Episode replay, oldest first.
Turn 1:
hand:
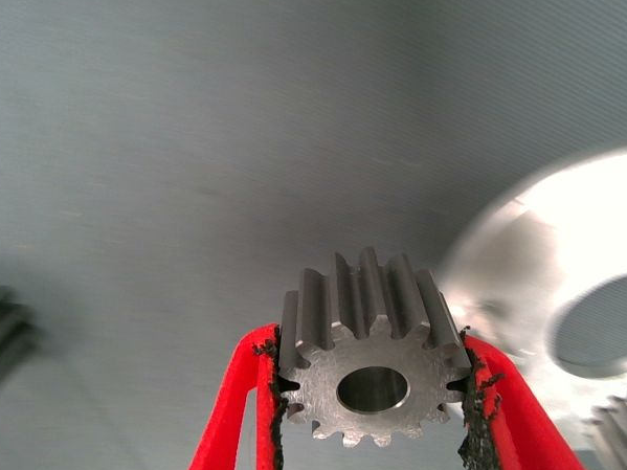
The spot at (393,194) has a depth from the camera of 133mm.
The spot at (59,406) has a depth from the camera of 188mm.
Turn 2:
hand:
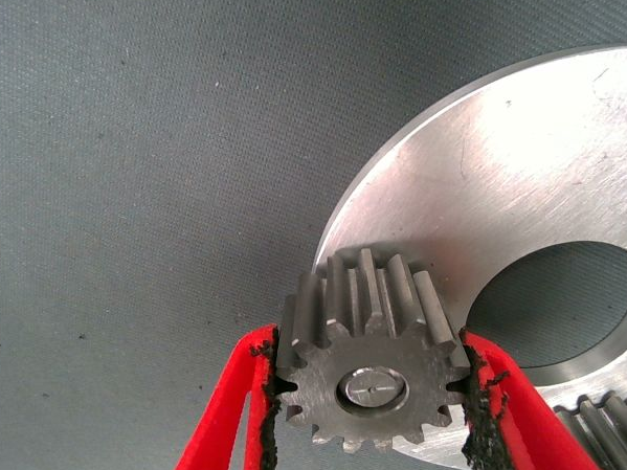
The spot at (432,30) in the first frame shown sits 112mm from the camera.
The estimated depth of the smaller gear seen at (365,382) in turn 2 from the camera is 84mm.
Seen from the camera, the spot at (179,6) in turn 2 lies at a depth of 88mm.
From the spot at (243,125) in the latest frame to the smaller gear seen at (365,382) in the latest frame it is 65mm.
